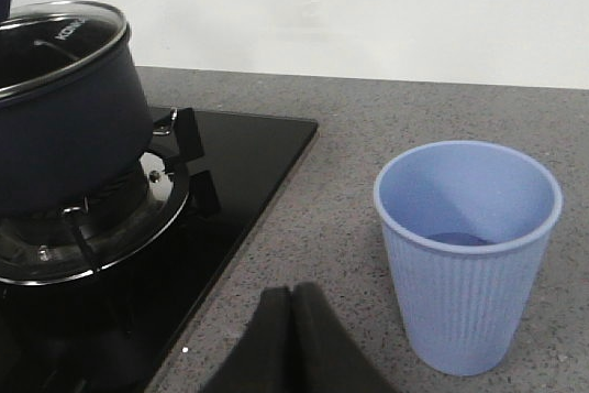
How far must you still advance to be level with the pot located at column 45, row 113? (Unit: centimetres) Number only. 21.3
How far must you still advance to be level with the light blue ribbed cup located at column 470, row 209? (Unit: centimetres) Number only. 17.3
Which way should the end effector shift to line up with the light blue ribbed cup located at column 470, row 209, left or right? right
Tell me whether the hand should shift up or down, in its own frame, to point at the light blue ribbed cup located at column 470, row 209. down
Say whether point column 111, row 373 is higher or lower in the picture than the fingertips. lower
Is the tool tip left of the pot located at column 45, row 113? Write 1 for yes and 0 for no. 0
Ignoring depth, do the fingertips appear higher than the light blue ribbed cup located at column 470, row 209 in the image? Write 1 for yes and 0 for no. 0
